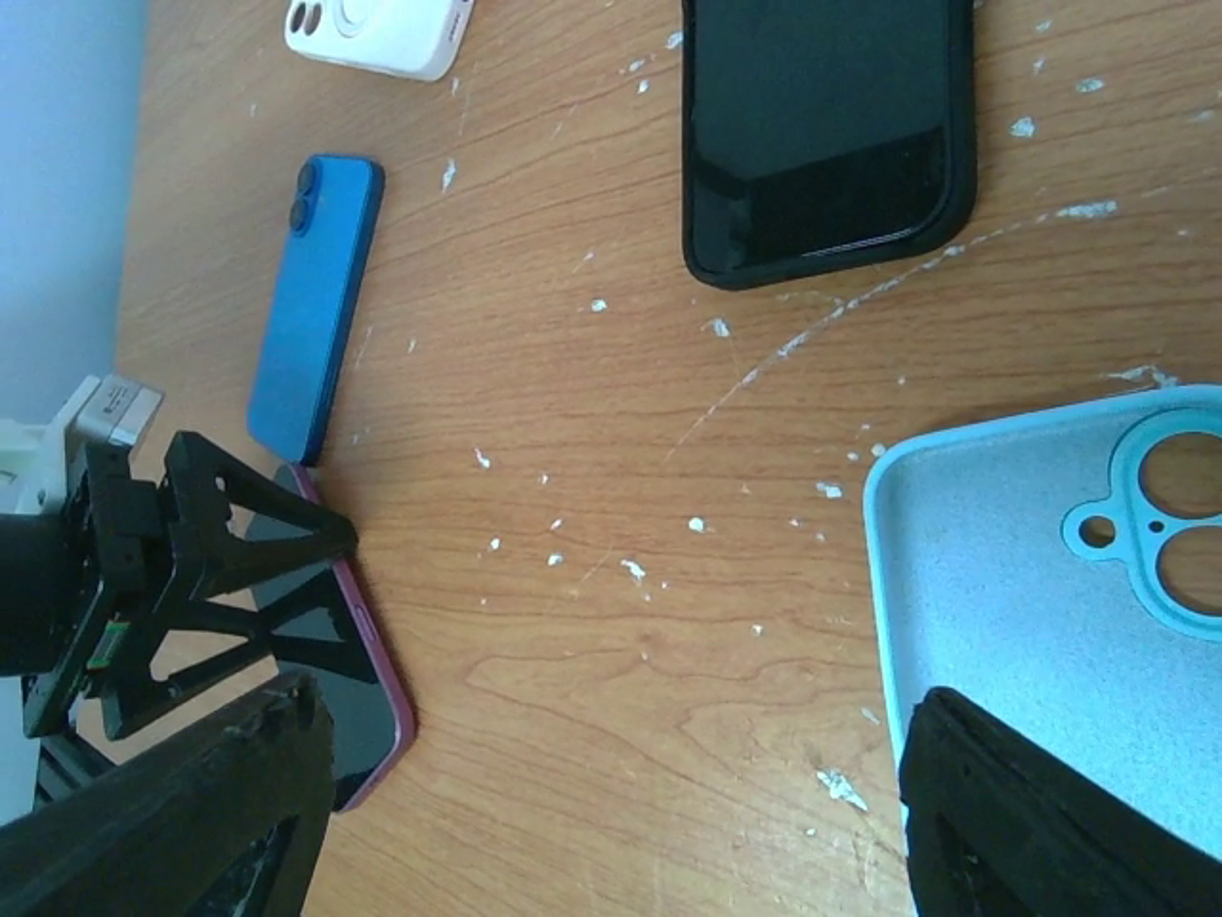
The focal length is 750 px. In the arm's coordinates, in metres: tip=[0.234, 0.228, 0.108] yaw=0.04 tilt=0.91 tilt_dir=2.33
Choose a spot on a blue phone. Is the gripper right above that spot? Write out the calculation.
Blue phone: pixel (337, 199)
Spot straight below the gripper: (895, 649)
Offset right in the image ≈ -0.245 m
Offset up in the image ≈ 0.190 m
Image right, in the arm's axes = (cos(yaw), sin(yaw)) = (cos(0.04), sin(0.04)) = (0.999, 0.040)
Image up, in the arm's axes = (-sin(yaw), cos(yaw)) = (-0.040, 0.999)
Move = offset right * image right + offset up * image up = -0.245 * (0.999, 0.040) + 0.190 * (-0.040, 0.999) = (-0.252, 0.180) m
New position = tip + move = (0.234, 0.228) + (-0.252, 0.180) = (-0.018, 0.408) m
Length of the move = sqrt((-0.252)^2 + 0.180^2) = 0.310 m
Lined up (within 0.02 m)? 0.310 >= 0.02, so no
